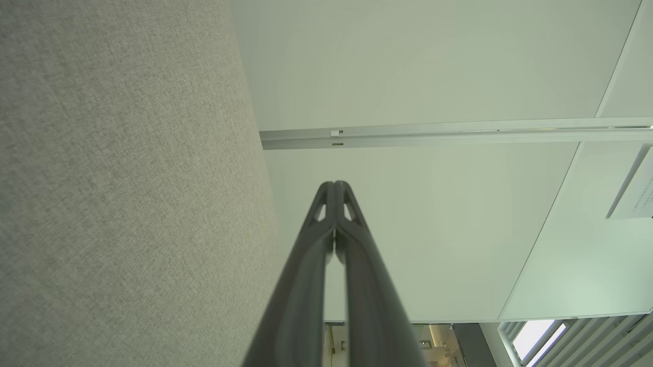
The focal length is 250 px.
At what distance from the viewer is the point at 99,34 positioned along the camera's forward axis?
0.140m

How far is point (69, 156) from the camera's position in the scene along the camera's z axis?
0.410 ft

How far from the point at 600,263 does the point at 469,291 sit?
1.590 ft

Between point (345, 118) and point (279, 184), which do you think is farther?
point (279, 184)

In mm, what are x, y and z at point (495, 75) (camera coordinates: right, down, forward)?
(421, -248, 619)

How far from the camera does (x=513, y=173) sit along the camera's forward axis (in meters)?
0.750

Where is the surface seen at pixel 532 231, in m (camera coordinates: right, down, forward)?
(0.710, 0.200, 0.850)

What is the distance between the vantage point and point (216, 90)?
0.272 meters

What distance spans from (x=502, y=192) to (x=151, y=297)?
92.0 cm

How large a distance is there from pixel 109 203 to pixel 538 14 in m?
0.815

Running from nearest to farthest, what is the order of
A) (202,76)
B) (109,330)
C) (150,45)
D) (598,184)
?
(109,330) < (150,45) < (202,76) < (598,184)

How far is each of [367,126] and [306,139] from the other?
0.609 ft

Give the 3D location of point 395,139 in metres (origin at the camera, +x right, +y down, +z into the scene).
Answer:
(0.200, -0.103, 0.740)

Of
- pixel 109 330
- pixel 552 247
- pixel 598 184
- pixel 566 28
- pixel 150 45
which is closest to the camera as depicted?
pixel 109 330

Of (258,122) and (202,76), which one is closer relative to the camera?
(202,76)

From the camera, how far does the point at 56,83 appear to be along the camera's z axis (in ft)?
0.388

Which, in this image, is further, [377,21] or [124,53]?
[377,21]

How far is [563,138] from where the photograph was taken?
672mm

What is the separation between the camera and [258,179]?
401 millimetres

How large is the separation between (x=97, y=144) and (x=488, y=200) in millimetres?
946

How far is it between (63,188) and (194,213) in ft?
0.358

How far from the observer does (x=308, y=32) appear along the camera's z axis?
0.606 metres

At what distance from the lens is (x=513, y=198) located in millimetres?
792
